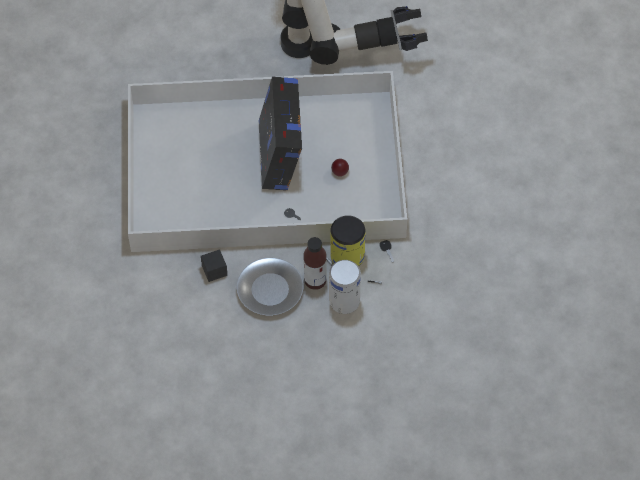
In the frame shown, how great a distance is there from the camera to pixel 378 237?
12.632 feet

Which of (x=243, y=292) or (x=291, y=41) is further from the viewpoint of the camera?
(x=291, y=41)

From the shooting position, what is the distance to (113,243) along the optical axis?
12.651 feet

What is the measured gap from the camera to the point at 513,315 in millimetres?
3754

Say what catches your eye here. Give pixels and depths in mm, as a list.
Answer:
- can (348, 239): 3728 mm
- box (280, 133): 3795 mm

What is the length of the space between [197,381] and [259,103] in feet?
2.366

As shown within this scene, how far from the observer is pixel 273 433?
142.24 inches

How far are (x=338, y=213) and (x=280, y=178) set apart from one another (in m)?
0.149

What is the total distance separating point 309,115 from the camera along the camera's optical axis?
4.029 m

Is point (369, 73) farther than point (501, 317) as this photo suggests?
Yes

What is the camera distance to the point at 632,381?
367.0 cm

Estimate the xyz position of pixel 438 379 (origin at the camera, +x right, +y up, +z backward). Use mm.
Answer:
(247, -290, -3675)

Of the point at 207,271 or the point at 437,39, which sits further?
the point at 437,39

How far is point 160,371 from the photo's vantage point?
12.106 feet

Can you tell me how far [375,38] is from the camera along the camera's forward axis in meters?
3.999

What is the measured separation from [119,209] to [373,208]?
561 millimetres

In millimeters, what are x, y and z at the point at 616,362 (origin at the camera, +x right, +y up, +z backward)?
(620, -256, -3694)

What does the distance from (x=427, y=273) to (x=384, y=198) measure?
21.1 centimetres
